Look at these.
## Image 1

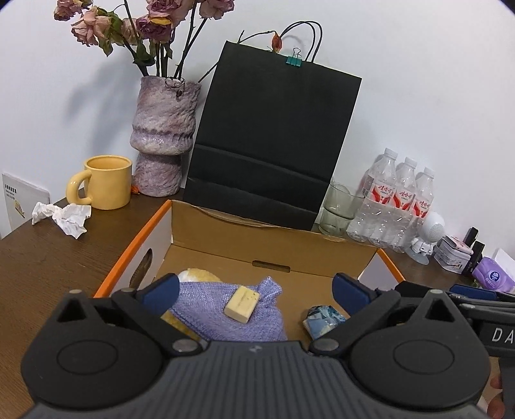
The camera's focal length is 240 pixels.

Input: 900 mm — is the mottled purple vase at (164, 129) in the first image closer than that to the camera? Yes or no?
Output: Yes
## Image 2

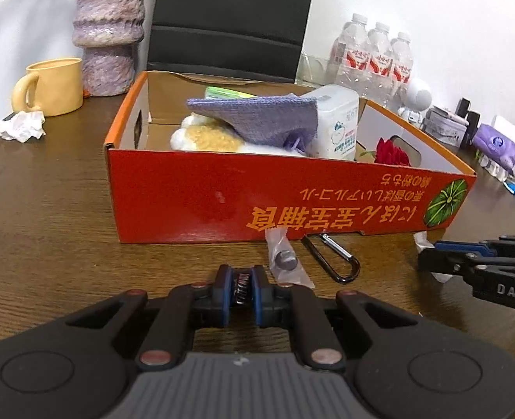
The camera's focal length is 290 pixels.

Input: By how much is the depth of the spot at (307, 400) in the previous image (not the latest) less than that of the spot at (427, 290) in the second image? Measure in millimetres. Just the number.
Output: 158
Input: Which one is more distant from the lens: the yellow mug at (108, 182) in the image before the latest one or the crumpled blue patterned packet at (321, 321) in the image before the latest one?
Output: yellow mug
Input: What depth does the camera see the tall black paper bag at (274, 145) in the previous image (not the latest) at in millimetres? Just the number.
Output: 405
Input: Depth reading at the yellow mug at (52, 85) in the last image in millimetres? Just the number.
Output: 310
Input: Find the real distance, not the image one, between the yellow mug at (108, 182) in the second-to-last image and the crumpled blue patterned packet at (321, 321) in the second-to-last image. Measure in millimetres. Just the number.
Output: 385
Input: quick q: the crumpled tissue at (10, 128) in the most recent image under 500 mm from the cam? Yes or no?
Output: Yes
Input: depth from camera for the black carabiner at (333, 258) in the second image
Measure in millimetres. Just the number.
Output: 210
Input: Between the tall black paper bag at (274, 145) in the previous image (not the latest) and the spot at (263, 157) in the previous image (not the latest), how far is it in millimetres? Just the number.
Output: 29
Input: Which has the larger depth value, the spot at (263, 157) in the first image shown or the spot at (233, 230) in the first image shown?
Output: spot at (263, 157) in the first image shown
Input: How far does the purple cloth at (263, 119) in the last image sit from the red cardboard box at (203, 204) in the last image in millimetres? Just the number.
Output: 76
